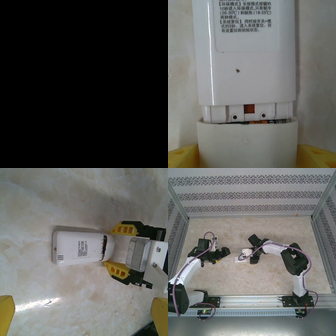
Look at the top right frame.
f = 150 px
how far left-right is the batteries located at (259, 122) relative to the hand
0.6 cm to the right.
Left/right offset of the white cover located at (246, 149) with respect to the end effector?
0.1 cm to the left.
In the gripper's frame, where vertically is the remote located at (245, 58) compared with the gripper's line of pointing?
5.5 cm up.
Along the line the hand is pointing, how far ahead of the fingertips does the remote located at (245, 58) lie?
0.9 cm.
